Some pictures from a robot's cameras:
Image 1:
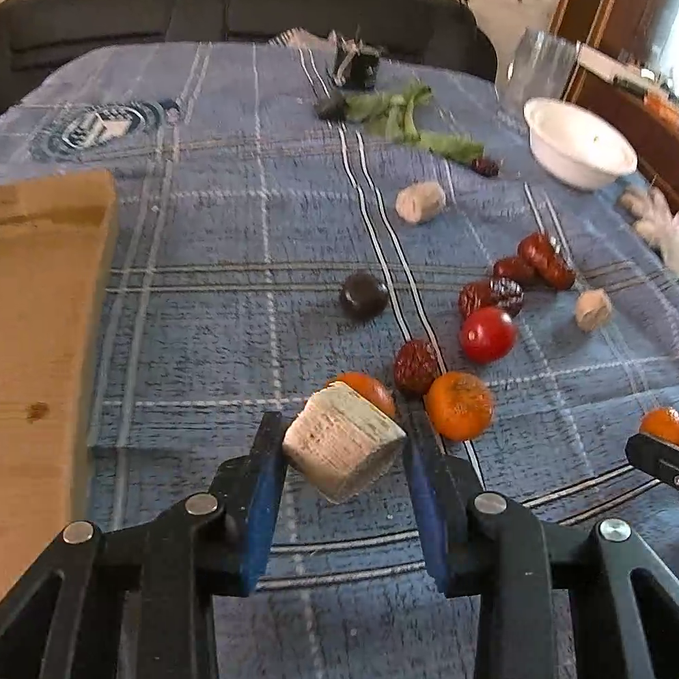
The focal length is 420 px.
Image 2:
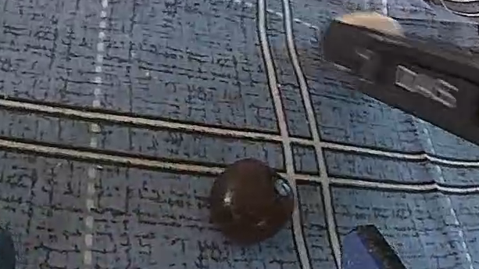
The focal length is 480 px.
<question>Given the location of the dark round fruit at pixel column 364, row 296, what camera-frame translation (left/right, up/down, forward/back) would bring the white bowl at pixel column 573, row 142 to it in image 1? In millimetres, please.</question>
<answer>279 millimetres left / 208 millimetres down / 225 millimetres back</answer>
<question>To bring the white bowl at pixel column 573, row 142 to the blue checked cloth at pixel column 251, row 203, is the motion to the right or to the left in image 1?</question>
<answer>left</answer>
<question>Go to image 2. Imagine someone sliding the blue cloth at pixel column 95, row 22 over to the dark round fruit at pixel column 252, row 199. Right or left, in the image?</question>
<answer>right</answer>
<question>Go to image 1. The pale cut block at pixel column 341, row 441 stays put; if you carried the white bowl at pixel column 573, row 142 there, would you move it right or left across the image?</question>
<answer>left</answer>
